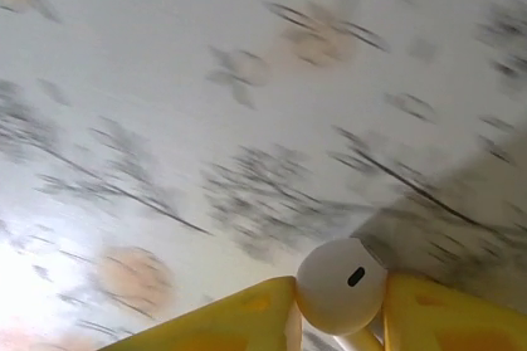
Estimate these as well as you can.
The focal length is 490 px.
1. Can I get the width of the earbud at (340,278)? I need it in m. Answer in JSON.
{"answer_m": 0.016}
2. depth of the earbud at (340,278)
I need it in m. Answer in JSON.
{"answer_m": 0.087}
